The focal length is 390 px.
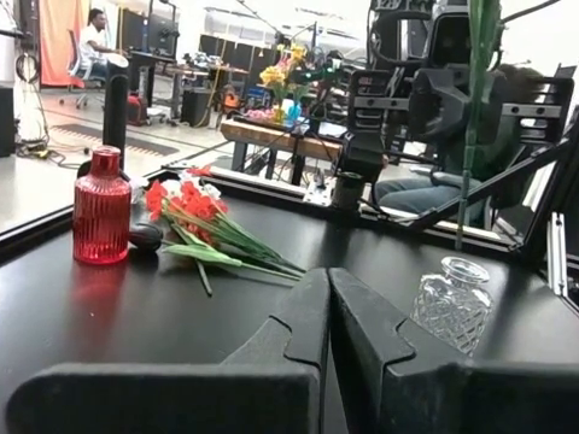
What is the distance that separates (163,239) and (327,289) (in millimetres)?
448

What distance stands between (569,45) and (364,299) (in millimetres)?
4537

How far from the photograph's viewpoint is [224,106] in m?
5.175

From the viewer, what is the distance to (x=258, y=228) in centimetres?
63.8

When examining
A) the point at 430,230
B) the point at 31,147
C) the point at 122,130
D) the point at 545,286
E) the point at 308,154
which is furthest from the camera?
the point at 31,147

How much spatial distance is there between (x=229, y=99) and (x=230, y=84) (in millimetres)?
181

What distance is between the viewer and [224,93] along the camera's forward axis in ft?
16.809

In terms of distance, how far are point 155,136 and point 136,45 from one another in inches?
44.26

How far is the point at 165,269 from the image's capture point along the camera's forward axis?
461mm

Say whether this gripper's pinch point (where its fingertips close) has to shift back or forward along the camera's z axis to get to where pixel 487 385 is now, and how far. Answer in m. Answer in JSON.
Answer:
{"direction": "back", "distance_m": 0.074}

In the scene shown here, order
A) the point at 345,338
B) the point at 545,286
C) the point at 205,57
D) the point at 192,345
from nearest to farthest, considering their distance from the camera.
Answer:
the point at 345,338
the point at 192,345
the point at 545,286
the point at 205,57

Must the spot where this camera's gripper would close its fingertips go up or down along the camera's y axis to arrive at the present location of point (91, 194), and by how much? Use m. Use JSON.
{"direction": "up", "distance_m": 0.043}

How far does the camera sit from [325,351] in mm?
64

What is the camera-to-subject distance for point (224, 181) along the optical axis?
32.15 inches

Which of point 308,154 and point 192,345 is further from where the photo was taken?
point 308,154

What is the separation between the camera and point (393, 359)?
0.060 m

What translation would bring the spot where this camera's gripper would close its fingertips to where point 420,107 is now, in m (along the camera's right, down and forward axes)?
(0.098, -0.111, 0.216)

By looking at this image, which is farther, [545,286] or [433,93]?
[545,286]

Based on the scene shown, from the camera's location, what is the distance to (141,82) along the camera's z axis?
5.068 meters

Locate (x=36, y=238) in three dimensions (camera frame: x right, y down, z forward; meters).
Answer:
(-0.303, 0.025, 0.468)

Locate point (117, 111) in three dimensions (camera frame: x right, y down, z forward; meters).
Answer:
(-1.114, -0.684, 2.544)

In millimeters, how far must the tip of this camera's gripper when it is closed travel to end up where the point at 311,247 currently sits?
496

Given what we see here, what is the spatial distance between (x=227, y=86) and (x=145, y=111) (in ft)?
3.787

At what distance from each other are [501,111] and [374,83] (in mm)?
111

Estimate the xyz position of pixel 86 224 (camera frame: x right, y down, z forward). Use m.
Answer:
(-0.220, 0.009, 0.423)

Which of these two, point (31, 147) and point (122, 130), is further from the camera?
point (31, 147)

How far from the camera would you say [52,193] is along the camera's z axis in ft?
9.307
